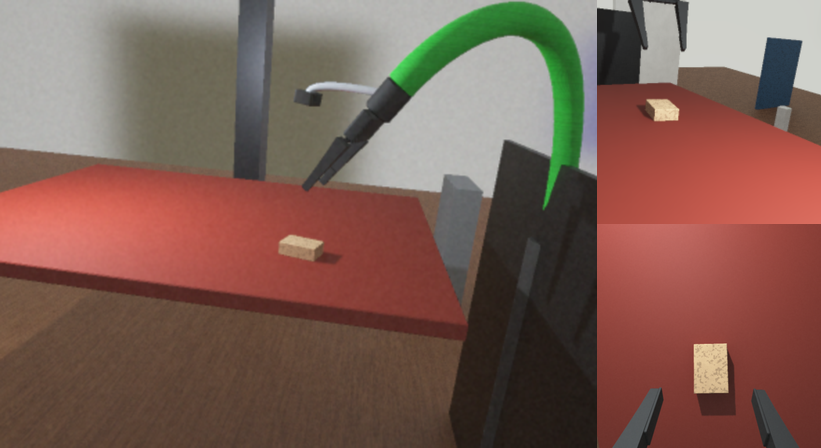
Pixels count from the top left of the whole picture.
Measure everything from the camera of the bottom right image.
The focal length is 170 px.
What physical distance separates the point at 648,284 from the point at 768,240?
236 millimetres

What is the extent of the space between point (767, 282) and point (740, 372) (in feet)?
0.544

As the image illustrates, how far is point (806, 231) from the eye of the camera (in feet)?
1.024

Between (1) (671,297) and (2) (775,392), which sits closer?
(2) (775,392)

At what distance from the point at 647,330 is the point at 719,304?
0.438 ft

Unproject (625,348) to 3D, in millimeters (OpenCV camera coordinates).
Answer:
(-144, 21, 290)

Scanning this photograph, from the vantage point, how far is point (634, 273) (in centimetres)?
30.8

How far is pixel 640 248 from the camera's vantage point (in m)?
0.315

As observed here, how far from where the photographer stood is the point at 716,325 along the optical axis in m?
0.292

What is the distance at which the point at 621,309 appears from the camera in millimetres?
299

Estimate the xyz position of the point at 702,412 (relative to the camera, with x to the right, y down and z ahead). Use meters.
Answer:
(-0.011, 0.124, 0.272)

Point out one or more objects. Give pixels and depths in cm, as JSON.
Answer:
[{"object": "box", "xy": [710, 368], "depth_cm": 25.6}]

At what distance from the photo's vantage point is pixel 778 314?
0.958ft

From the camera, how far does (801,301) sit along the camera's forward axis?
294mm

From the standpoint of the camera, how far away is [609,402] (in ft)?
0.911

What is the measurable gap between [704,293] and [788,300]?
0.490 feet
